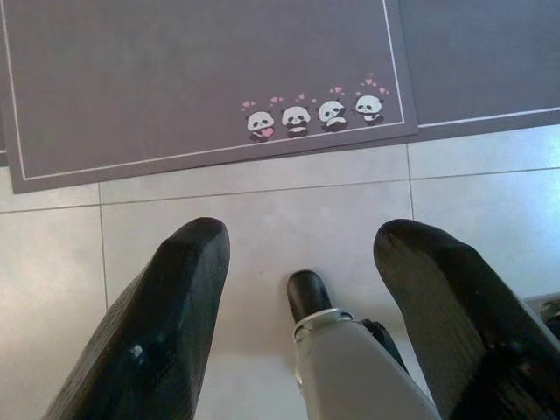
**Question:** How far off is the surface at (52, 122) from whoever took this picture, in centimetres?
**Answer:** The depth is 64.1 cm.

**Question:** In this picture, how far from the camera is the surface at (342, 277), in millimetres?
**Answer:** The depth is 627 mm.

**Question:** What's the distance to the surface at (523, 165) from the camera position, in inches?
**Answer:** About 24.6 in from the camera.

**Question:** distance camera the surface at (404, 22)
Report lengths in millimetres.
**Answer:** The surface at (404, 22) sits about 629 mm away.

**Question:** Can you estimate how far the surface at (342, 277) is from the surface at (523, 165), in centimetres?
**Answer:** Estimated: 37.9 cm.

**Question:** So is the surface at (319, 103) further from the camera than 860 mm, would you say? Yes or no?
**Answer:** no

